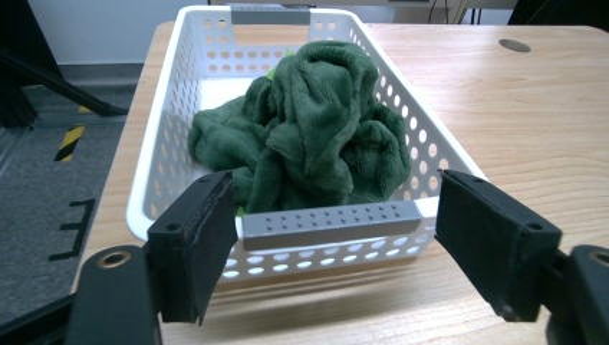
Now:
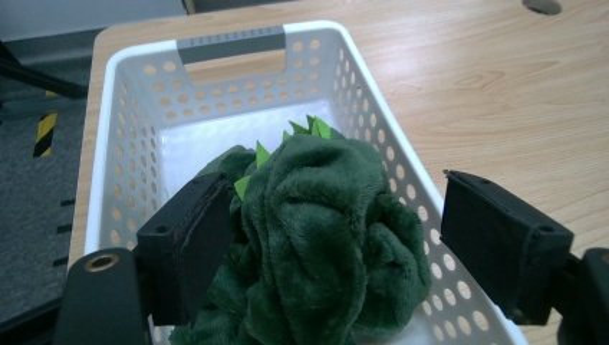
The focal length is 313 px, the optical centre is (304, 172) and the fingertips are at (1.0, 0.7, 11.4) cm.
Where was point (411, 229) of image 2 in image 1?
[396, 123]
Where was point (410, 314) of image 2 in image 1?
[391, 185]
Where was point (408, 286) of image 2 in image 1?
[391, 159]
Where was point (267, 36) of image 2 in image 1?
[297, 12]
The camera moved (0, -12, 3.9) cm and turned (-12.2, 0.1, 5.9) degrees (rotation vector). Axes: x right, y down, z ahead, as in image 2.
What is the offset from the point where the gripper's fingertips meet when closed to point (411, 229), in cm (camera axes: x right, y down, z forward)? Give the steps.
Same point in image 1: (396, 123)
Lens distortion: small
Corrected for the turn = (396, 123) rotated by (12.2, -0.1, -5.9) degrees = (392, 41)
Shift in y = 41 - 229 = -188 px
Pixels from centre = 41 - 172 = -131 px
Depth = (focal length * move down - pixels from centre * move ahead) / shift = (313 * (-12) - (-131) * 3.9) / (-188) = (-3756 - (-510.9)) / (-188) = -3245.1 / (-188) = 17.3 cm
Right of the camera = (x - centre x) * depth / focal length = (411 - 304) * 17.3 / 313 = 5.9 cm
Down from the camera = (y - centre y) * depth / focal length = (229 - 172) * 17.3 / 313 = 3.2 cm
From the fingertips = (right, down, depth) - fingertips = (5.9, 3.2, 17.3) - (1.0, 0.7, 11.4) = (4.9, 2.5, 5.9) cm
Is that point where the fingertips would close? no
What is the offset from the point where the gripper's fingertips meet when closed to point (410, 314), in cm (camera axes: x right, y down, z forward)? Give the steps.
Same point in image 1: (391, 185)
Lens distortion: small
Corrected for the turn = (391, 185) rotated by (12.2, -0.1, -5.9) degrees = (389, 109)
Shift in y = 109 - 314 = -205 px
Pixels from centre = 109 - 172 = -63 px
Depth = (focal length * move down - pixels from centre * move ahead) / shift = (313 * (-12) - (-63) * 3.9) / (-205) = (-3756 - (-245.7)) / (-205) = -3510.3 / (-205) = 17.1 cm
Right of the camera = (x - centre x) * depth / focal length = (410 - 304) * 17.1 / 313 = 5.8 cm
Down from the camera = (y - centre y) * depth / focal length = (314 - 172) * 17.1 / 313 = 7.8 cm
From the fingertips = (right, down, depth) - fingertips = (5.8, 7.8, 17.1) - (1.0, 0.7, 11.4) = (4.8, 7.1, 5.7) cm
Is that point where the fingertips would close? no
